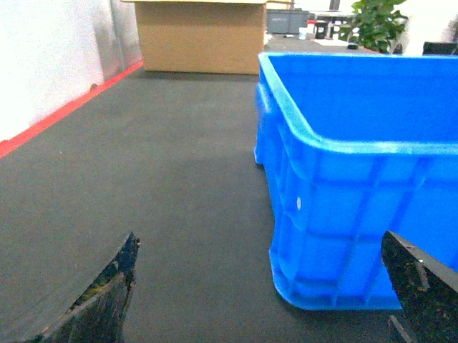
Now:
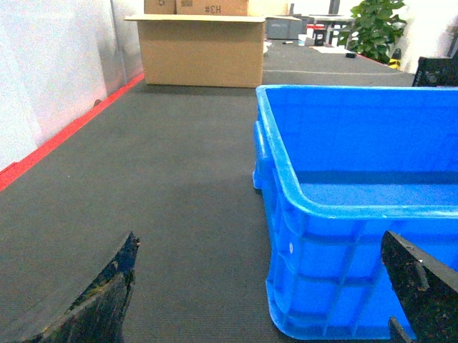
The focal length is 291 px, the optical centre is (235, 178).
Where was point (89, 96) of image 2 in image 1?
[86, 79]
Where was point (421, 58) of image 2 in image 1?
[425, 43]
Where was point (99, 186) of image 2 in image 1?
[93, 162]
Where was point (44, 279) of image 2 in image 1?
[29, 249]
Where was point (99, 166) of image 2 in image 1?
[93, 143]
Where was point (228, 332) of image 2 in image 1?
[229, 302]
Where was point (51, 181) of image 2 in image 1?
[43, 156]
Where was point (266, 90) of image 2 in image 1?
[269, 57]
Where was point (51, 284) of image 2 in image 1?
[38, 254]
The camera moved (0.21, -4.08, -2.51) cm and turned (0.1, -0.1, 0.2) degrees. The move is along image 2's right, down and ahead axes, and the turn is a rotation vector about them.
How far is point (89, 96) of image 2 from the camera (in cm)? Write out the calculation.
Match in image 1: (86, 79)
Lens distortion: small
Without the rotation = (86, 79) rotated by (-0.1, 0.1, -0.2) degrees = (86, 80)
Disparity in y = 80 − 96 = -16 px
Pixels from centre = 80 − 178 = -98 px
Depth = (focal length × move down − pixels from centre × move ahead) ÷ disparity = (291 × (-4.08) − (-98) × (-2.51)) ÷ (-16) = (-1187.28 − 245.98) ÷ (-16) = -1433.26 ÷ (-16) = 89.6 cm
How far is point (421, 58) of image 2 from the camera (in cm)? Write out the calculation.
Match in image 1: (425, 43)
Lens distortion: small
Without the rotation = (425, 43) rotated by (-0.1, 0.1, -0.2) degrees = (425, 43)
Disparity in y = 43 − 58 = -15 px
Pixels from centre = 43 − 178 = -135 px
Depth = (focal length × move down − pixels from centre × move ahead) ÷ disparity = (291 × (-4.08) − (-135) × (-2.51)) ÷ (-15) = (-1187.28 − 338.85) ÷ (-15) = -1526.13 ÷ (-15) = 101.7 cm
